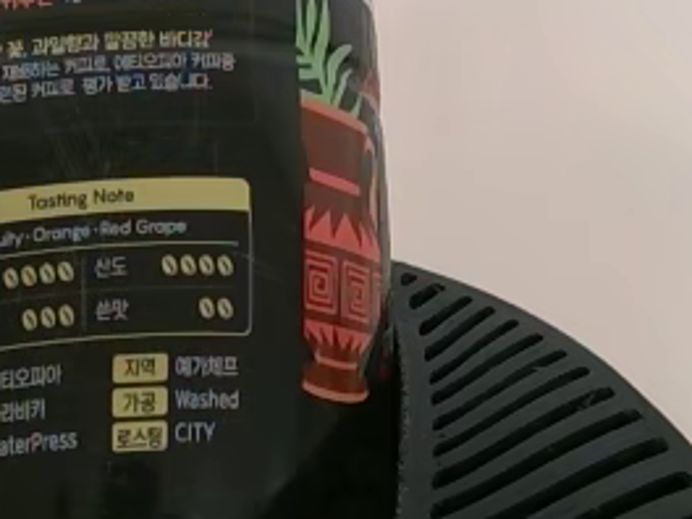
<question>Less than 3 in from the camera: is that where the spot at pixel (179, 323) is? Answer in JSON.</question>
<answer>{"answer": false}</answer>
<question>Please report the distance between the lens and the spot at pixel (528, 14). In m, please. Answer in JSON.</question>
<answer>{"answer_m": 0.356}</answer>
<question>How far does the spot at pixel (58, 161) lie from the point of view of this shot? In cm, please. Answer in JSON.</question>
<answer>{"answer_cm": 9.6}</answer>
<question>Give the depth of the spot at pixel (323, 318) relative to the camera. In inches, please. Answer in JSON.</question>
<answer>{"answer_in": 4.0}</answer>
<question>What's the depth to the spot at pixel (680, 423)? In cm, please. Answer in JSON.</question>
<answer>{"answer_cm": 26.3}</answer>
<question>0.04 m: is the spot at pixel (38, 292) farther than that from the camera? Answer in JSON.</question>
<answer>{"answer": true}</answer>
